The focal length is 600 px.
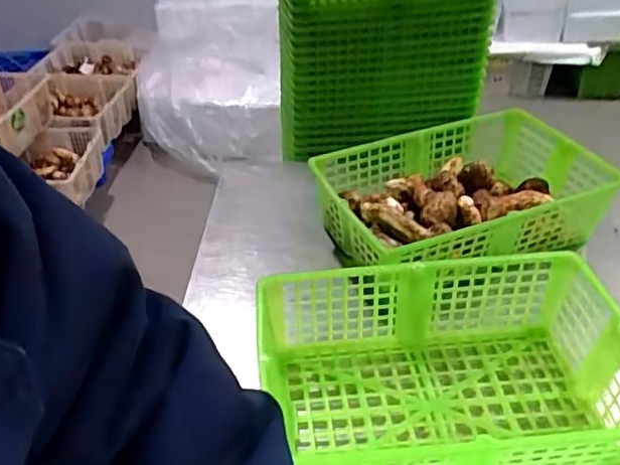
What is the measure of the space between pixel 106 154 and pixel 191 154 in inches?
19.01

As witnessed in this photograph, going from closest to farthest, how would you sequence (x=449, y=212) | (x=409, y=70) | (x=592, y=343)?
1. (x=592, y=343)
2. (x=449, y=212)
3. (x=409, y=70)

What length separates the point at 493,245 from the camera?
0.745 m

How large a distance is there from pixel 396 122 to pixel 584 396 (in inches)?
25.98

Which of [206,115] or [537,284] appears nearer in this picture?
[537,284]

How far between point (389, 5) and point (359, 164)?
32.2cm

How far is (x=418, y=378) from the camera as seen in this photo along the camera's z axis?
660 millimetres

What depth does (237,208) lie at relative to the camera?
0.998 m

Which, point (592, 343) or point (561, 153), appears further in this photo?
point (561, 153)

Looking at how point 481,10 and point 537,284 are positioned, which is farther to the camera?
point 481,10

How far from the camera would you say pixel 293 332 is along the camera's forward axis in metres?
0.688

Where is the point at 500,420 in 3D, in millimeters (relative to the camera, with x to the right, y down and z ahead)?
(193, 190, 624)

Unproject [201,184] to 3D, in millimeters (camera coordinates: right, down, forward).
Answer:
(-510, -225, 2820)

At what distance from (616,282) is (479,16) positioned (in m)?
0.517

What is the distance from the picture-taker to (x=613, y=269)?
798 millimetres

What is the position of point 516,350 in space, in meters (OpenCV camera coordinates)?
(0.229, 0.131, 0.684)

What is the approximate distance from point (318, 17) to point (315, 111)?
0.590 feet

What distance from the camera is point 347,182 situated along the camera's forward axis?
0.888m

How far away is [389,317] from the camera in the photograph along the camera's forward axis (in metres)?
0.689

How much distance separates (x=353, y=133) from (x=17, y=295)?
985 mm

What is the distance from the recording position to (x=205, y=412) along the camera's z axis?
292 millimetres

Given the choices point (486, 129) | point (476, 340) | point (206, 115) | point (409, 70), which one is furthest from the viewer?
point (206, 115)

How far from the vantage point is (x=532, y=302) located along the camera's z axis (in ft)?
2.262
